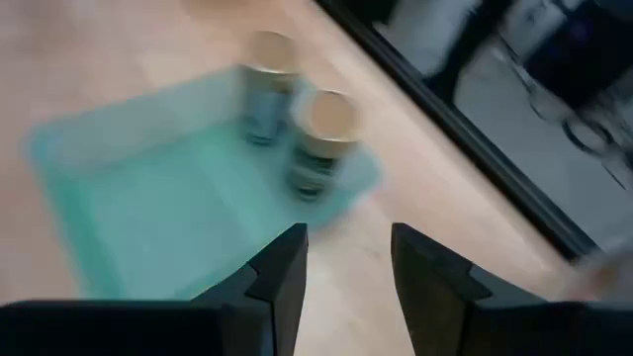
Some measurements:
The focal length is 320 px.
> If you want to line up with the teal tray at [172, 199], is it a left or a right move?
left
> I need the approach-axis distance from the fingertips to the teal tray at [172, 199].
19.7 centimetres
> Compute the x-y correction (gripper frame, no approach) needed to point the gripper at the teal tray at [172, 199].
left 15.8 centimetres, down 7.5 centimetres
